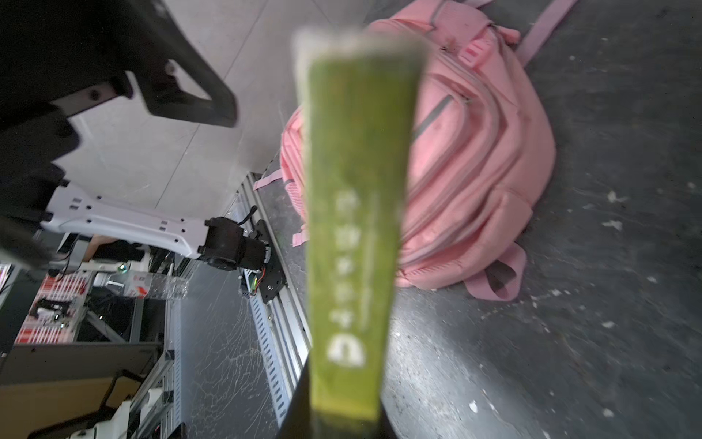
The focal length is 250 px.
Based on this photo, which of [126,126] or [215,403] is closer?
[215,403]

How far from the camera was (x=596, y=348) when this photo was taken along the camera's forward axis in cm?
20.2

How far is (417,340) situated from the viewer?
296mm

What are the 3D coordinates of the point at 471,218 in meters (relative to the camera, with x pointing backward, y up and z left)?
(-0.243, 0.001, -0.133)

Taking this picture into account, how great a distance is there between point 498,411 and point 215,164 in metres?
0.78

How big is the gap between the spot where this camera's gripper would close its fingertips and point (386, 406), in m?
0.27

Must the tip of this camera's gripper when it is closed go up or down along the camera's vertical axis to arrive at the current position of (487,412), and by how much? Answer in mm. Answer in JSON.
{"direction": "down", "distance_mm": 122}

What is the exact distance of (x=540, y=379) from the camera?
21.8 cm

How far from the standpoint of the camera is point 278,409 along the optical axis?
1.328 ft

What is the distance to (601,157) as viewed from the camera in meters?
0.23

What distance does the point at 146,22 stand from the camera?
4.29 inches

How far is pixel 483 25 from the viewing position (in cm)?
32.2

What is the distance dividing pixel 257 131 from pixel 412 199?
57.6 centimetres

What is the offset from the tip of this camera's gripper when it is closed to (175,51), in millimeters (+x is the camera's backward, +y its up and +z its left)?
(-18, 122, 72)

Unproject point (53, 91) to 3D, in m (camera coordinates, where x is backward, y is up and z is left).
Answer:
(-0.122, 0.060, 0.141)

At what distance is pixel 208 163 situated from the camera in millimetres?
712

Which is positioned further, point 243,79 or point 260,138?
point 260,138

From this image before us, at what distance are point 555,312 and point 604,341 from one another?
33 millimetres

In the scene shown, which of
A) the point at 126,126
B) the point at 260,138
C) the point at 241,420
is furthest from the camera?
the point at 260,138

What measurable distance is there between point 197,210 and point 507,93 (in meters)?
0.82

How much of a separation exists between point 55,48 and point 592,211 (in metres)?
0.39

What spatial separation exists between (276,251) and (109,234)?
0.28 meters

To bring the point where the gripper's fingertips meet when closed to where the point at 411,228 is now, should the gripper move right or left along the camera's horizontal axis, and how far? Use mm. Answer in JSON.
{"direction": "right", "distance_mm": 88}

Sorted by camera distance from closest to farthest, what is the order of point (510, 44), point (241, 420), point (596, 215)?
1. point (596, 215)
2. point (510, 44)
3. point (241, 420)

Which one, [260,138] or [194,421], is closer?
[194,421]

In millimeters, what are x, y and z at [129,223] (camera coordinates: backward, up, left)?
(-382, -6, 320)

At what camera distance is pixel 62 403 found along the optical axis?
1693mm
